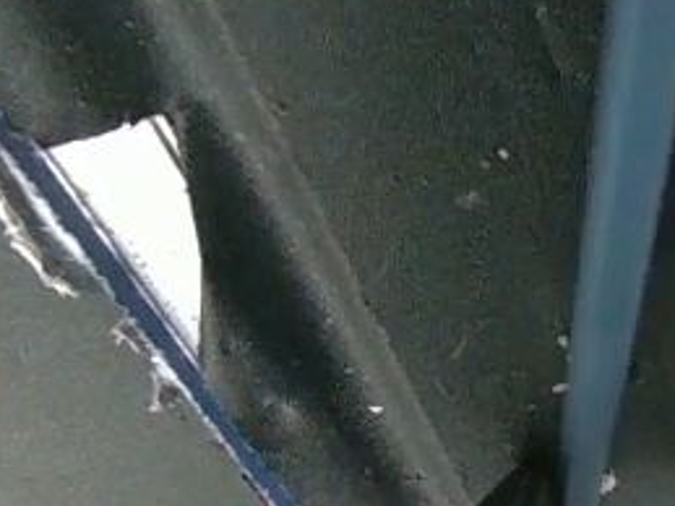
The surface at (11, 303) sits 0.121 m from the camera.
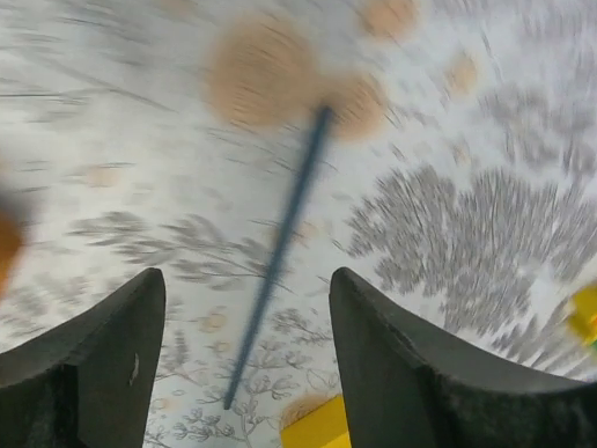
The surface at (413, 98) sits 0.219 m from the camera.
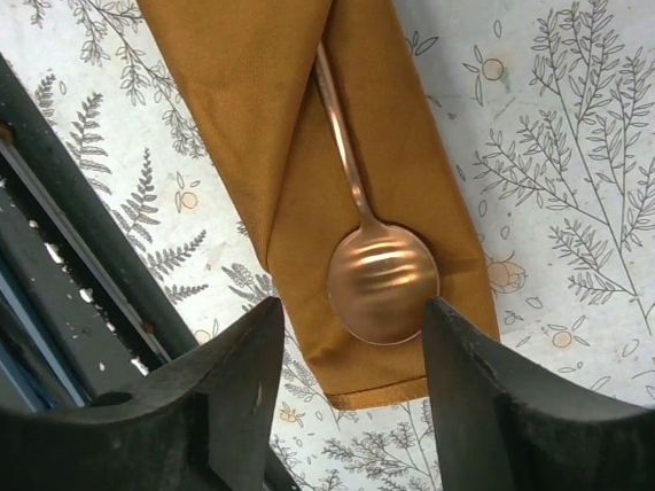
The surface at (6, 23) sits 0.204 m from the camera.
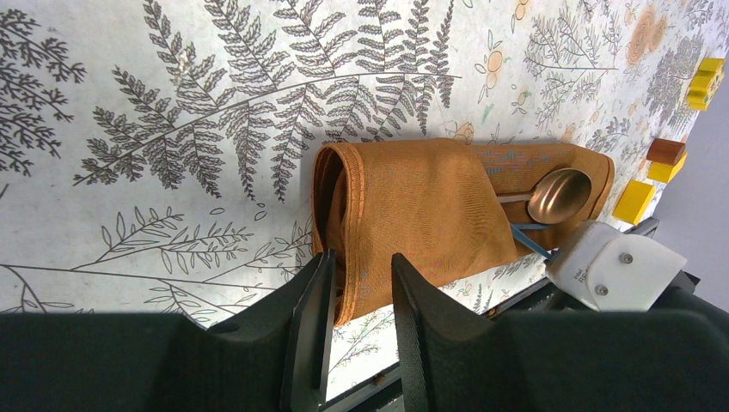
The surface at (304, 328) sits 0.085 m from the camera.
